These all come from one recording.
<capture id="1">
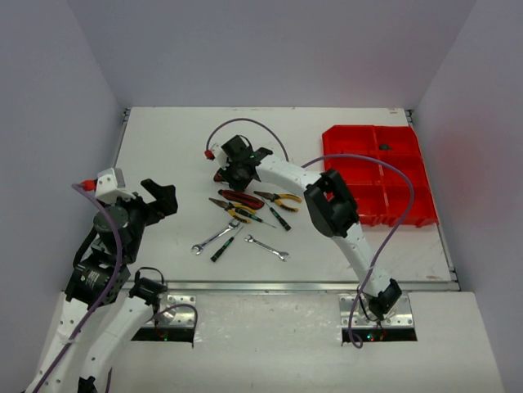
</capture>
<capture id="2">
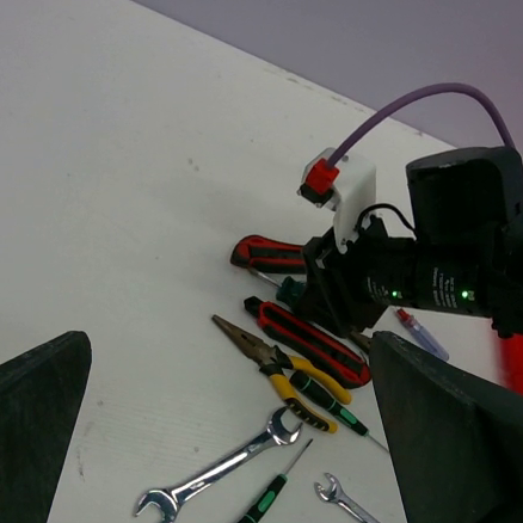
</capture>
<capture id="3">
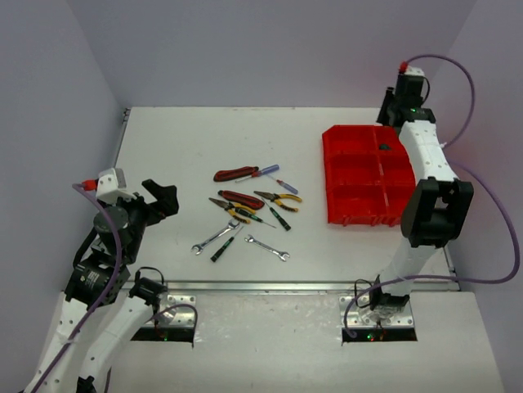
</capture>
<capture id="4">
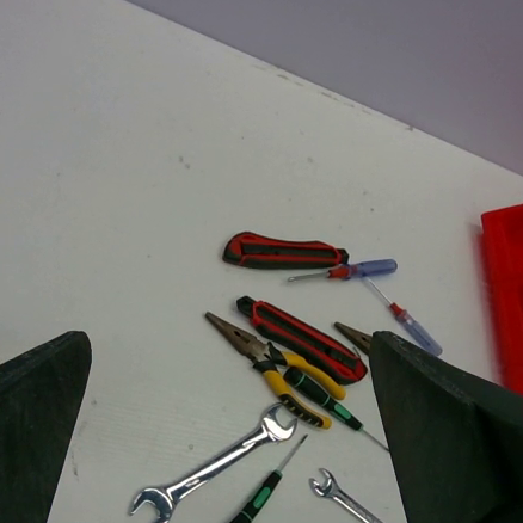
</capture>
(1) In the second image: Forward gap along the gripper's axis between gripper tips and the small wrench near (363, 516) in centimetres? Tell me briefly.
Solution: 2.9 centimeters.
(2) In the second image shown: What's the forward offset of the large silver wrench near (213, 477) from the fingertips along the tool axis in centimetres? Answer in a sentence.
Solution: The large silver wrench near (213, 477) is 4.6 centimeters ahead.
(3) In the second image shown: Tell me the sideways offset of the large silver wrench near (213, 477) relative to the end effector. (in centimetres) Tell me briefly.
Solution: Something like 2.2 centimeters to the left.
